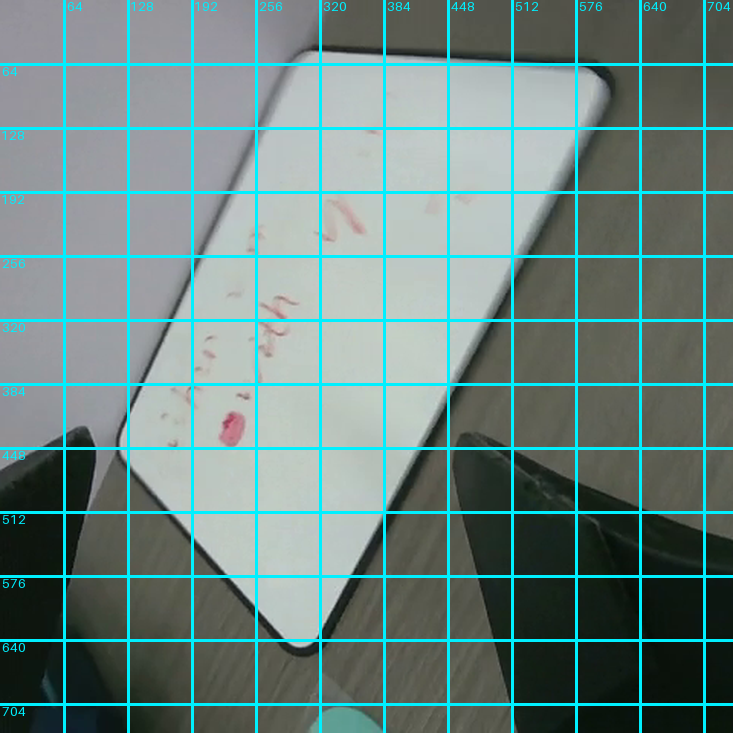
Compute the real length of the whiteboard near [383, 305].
39.8cm
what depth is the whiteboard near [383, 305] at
39.9cm
